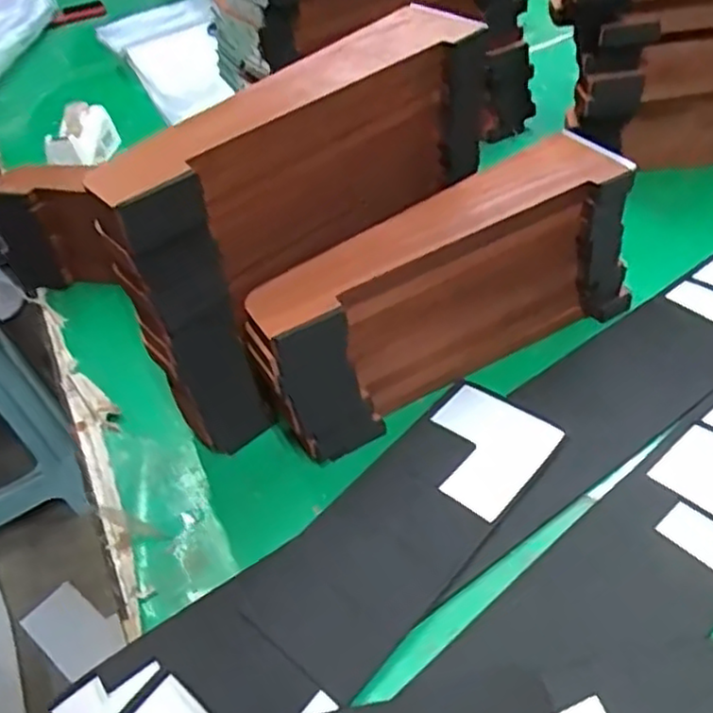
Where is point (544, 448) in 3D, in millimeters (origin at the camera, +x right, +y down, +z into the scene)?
(133, 65, 492)

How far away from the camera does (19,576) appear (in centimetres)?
128.9

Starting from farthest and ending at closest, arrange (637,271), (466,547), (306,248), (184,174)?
(637,271)
(306,248)
(466,547)
(184,174)

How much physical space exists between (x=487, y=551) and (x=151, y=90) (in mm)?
894

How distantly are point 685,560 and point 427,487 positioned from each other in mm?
164

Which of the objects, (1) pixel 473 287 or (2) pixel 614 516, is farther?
(1) pixel 473 287

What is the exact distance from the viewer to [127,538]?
0.483 meters

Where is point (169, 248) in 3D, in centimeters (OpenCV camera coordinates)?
(-10.5, -6.0, 39.7)

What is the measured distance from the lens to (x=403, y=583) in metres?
0.429

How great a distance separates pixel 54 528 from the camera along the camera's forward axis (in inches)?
51.58

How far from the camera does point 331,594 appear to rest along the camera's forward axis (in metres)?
0.422

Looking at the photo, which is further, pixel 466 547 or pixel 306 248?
pixel 306 248

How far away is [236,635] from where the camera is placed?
16.09 inches

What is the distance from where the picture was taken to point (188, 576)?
18.27 inches

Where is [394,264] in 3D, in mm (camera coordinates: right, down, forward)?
(25, -59, 457)

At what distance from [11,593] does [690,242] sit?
1.256 meters

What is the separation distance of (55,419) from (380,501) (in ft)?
3.092

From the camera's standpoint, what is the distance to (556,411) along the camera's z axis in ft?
1.693

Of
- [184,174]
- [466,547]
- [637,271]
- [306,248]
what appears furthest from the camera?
[637,271]

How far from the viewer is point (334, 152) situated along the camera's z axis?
18.30 inches

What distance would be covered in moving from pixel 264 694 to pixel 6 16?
1391mm

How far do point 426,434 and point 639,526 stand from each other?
15.4 cm

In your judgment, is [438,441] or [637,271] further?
[637,271]
